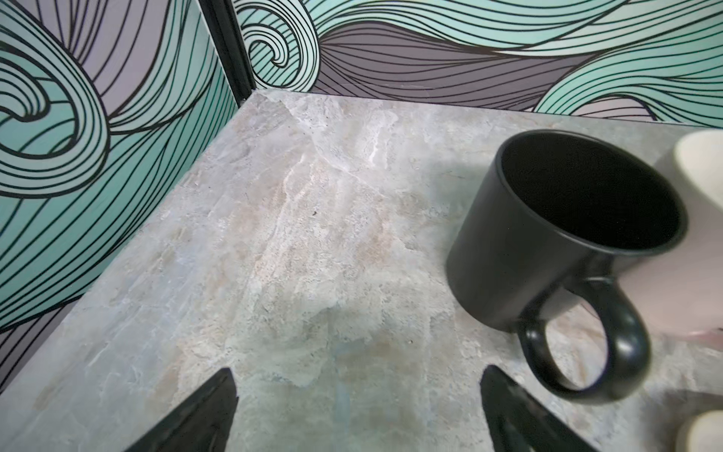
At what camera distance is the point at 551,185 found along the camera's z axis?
17.3cm

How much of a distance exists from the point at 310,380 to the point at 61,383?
0.535 feet

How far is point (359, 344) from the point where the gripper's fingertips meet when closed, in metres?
0.08

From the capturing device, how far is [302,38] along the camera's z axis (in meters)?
0.36

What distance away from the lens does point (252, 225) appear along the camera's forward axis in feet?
0.78

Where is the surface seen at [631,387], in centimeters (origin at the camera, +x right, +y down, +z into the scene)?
(11.3, 5.9, 10.3)

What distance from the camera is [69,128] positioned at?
219 mm

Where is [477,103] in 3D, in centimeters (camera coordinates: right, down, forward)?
(18.1, -18.1, 37.8)

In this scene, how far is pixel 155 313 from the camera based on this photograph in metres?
0.19

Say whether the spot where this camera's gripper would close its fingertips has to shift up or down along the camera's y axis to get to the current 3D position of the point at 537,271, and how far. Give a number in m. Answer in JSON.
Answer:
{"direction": "up", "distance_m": 0.033}

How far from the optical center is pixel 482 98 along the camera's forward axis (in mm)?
373

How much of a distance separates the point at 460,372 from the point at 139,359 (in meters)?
0.21

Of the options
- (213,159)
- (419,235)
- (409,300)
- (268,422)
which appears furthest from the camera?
(213,159)

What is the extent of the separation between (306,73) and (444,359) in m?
0.41

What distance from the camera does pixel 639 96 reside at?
33.7 cm

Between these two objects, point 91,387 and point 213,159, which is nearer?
point 91,387

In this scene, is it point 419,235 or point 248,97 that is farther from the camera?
point 248,97

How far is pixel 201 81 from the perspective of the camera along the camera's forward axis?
35.1 centimetres

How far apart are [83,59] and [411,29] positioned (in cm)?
34.8

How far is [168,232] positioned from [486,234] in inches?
10.40

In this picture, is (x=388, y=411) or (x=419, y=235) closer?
(x=388, y=411)

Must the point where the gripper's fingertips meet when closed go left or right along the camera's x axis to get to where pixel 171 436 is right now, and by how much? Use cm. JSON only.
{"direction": "left", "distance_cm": 4.6}

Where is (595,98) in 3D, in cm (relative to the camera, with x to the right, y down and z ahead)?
(32.8, -17.2, 34.8)

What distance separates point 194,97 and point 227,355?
32.9 cm

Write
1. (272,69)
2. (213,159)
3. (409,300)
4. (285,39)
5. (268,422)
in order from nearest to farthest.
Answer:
(268,422), (409,300), (213,159), (285,39), (272,69)

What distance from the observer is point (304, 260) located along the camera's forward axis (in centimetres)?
21.4

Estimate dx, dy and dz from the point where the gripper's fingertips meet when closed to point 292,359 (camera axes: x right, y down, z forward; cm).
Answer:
(-4.2, 2.8, 7.6)
